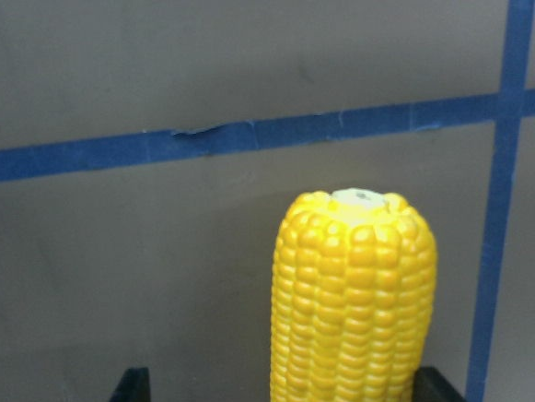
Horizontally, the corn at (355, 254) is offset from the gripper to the right.
